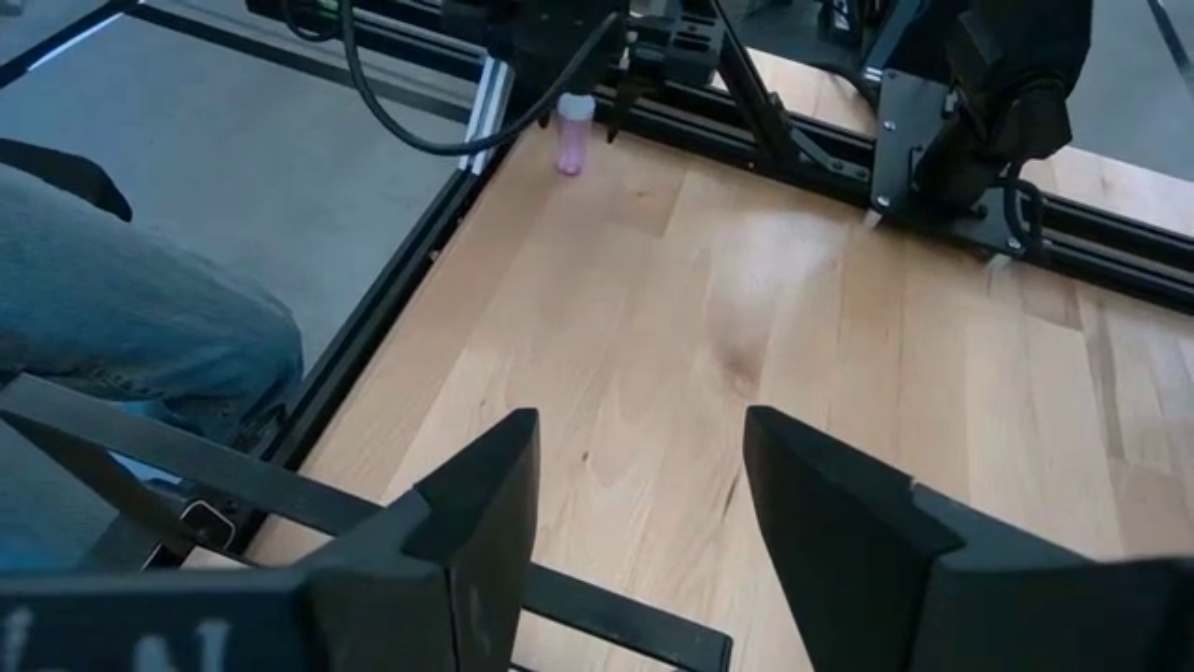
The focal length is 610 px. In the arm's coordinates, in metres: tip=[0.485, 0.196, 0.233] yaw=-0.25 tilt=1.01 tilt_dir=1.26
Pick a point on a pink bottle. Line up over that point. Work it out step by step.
Pink bottle: at (573, 112)
Going straight down, the gripper lands at: (568, 664)
Error right in the image: about -0.011 m
Error up in the image: about 0.350 m
Image right, in the arm's axes = (cos(yaw), sin(yaw)) = (cos(-0.25), sin(-0.25)) = (0.969, -0.247)
Image up, in the arm's axes = (-sin(yaw), cos(yaw)) = (0.247, 0.969)
Move = error right * image right + error up * image up = -0.011 * (0.969, -0.247) + 0.350 * (0.247, 0.969) = (0.076, 0.342) m
Target = tip + move = (0.485, 0.196) + (0.076, 0.342) = (0.561, 0.538) m
Distance to move = sqrt(0.076^2 + 0.342^2) = 0.350 m
Already lined up (within 0.02 m)? 0.350 >= 0.02, so no
